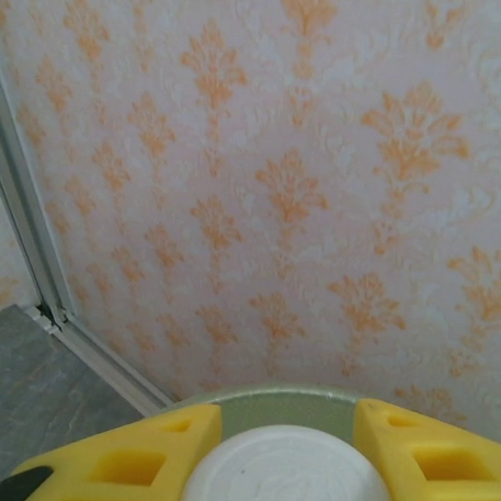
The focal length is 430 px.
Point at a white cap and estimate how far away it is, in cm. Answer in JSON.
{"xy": [273, 476], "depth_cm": 6.4}
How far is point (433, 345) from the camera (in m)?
0.274
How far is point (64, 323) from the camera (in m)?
0.649
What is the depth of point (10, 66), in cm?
44.4
